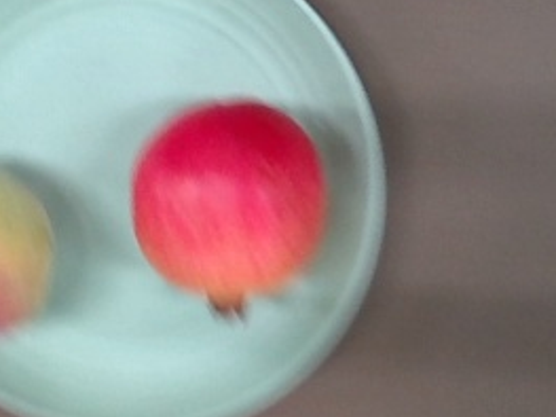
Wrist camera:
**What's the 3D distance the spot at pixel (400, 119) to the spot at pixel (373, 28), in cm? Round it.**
roughly 4 cm

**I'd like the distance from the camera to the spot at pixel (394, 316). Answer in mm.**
roughly 383 mm

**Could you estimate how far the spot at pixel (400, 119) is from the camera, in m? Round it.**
roughly 0.36 m

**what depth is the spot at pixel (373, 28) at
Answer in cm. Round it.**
roughly 36 cm

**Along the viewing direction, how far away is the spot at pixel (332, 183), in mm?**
roughly 361 mm

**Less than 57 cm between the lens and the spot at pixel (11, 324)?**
yep

